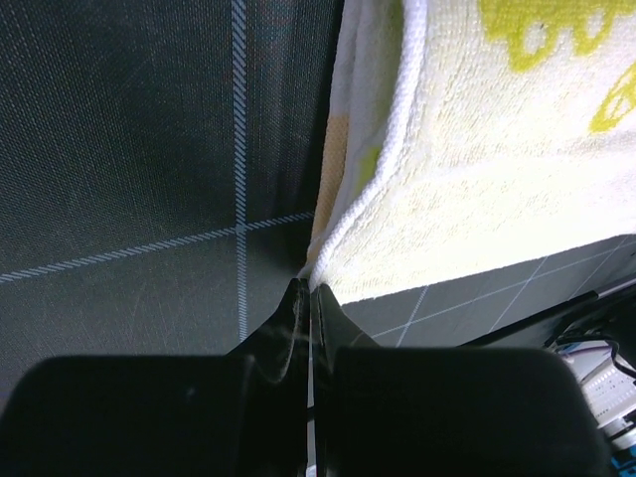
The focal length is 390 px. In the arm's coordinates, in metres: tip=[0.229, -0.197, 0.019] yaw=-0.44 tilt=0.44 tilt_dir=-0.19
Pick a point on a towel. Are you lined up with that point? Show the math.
Towel: pixel (484, 114)
Spot straight below the gripper: (299, 270)
Offset right in the image ≈ 0.065 m
Offset up in the image ≈ 0.057 m
Image right, in the arm's axes = (cos(yaw), sin(yaw)) = (cos(-0.44), sin(-0.44)) = (0.905, -0.426)
Image up, in the arm's axes = (-sin(yaw), cos(yaw)) = (0.426, 0.905)
Move = offset right × image right + offset up × image up = 0.065 × (0.905, -0.426) + 0.057 × (0.426, 0.905) = (0.083, 0.024) m
Goal = tip + move = (0.229, -0.197) + (0.083, 0.024) = (0.312, -0.173) m
Distance to move = √(0.083² + 0.024²) = 0.086 m
Lined up (within 0.02 m)? 0.086 ≥ 0.02, so no
